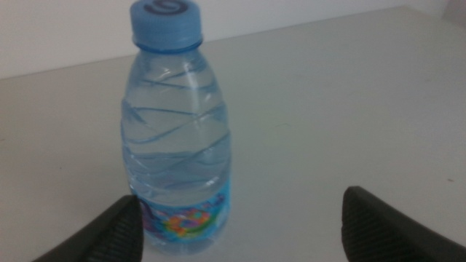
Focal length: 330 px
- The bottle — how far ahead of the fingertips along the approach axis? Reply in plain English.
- The bottle: 8.8 centimeters.
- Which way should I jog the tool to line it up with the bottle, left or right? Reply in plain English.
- I'm going with left.
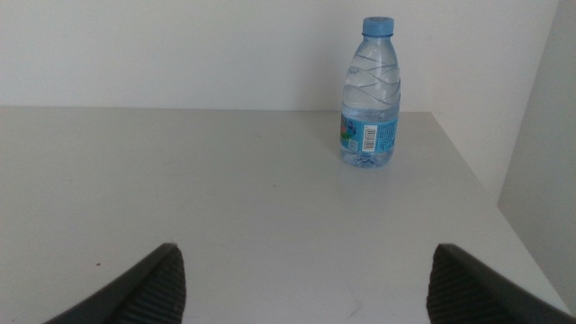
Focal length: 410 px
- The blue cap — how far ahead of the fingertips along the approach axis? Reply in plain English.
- The blue cap: 33.9 centimeters.
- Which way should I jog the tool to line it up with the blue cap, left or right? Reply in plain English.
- I'm going with right.
